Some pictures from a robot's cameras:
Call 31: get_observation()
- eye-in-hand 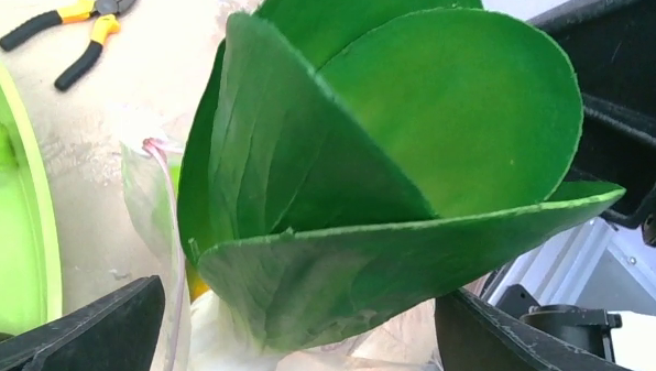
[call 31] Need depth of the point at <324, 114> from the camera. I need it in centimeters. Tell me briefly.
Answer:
8.5 centimeters or so.
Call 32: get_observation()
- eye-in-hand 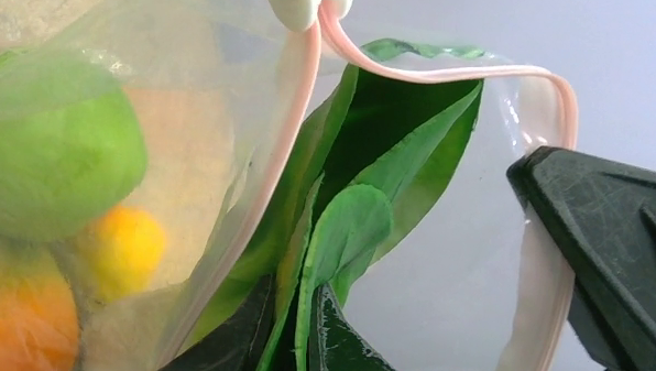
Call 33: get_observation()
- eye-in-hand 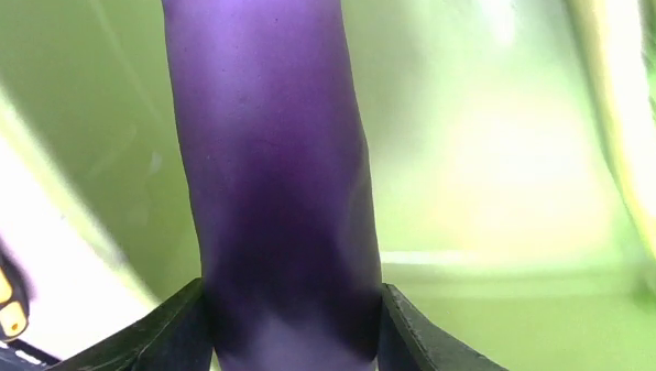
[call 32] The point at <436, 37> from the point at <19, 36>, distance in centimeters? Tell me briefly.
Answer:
42.2 centimeters or so.
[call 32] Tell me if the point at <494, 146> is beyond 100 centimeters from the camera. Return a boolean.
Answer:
False
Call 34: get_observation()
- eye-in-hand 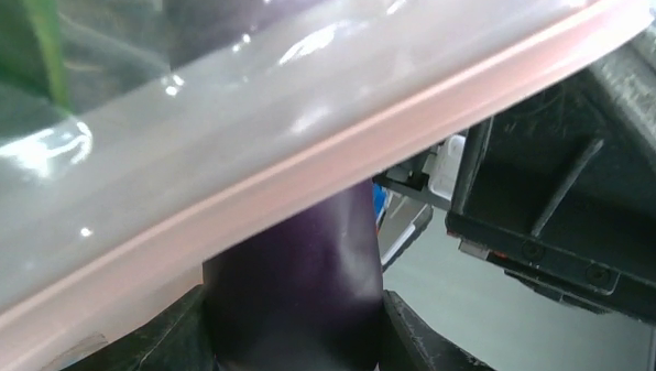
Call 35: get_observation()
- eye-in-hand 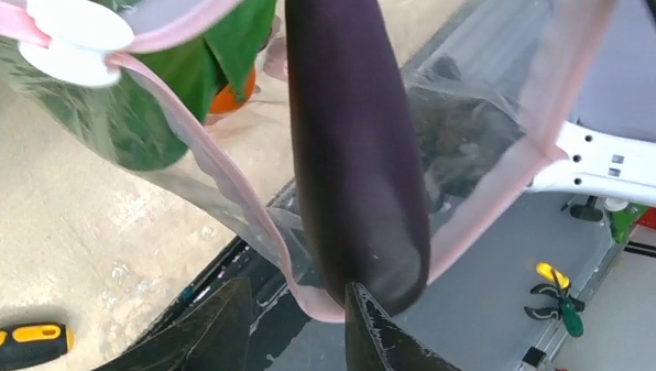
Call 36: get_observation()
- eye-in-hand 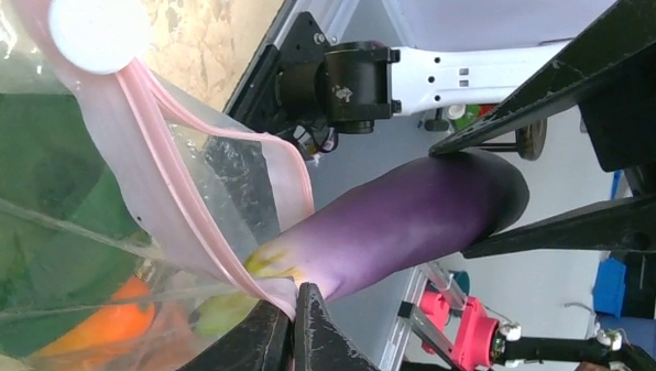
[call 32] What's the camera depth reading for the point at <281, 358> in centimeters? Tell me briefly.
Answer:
9.1 centimeters, roughly.
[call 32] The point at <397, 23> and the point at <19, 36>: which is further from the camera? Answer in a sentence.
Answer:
The point at <397, 23> is the more distant one.
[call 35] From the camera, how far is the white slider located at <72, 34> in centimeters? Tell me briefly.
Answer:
Roughly 7.6 centimeters.
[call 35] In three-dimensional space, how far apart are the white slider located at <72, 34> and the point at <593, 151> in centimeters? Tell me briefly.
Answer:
Close to 39.2 centimeters.
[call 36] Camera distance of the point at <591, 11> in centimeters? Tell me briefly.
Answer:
Around 66.7 centimeters.
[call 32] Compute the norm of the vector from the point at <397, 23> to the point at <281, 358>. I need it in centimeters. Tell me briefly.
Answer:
Approximately 54.4 centimeters.
